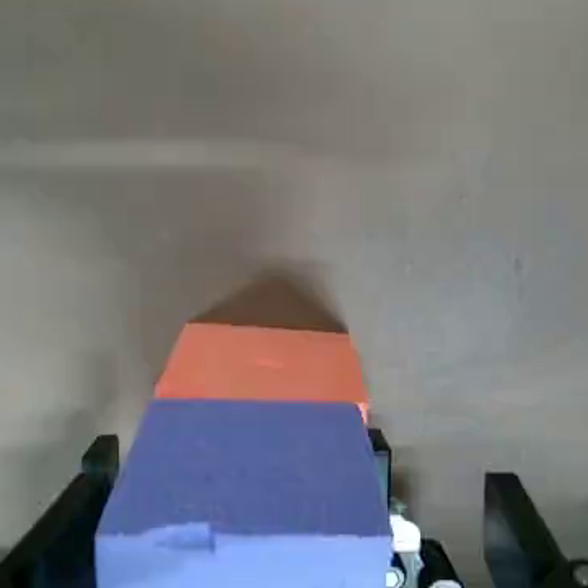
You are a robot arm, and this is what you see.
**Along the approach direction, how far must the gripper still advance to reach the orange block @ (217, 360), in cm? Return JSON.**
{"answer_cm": 4.3}

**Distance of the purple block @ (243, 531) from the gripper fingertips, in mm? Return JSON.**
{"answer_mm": 44}

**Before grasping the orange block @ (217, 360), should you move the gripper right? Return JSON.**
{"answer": false}

